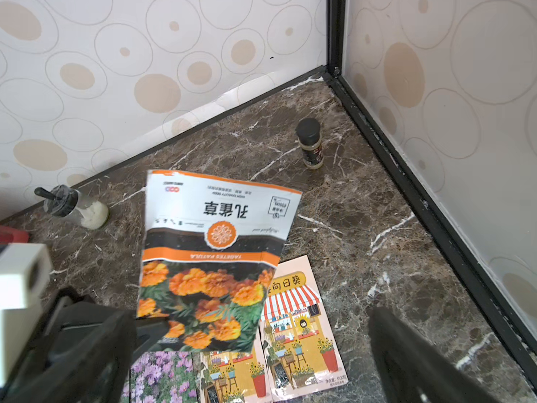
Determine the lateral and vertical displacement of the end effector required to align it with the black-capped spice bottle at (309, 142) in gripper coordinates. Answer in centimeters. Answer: right by 9.8, then down by 4.1
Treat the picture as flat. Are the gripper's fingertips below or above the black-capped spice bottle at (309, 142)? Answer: below
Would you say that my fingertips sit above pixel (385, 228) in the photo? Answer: no
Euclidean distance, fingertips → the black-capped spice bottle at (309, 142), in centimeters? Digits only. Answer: 35.9
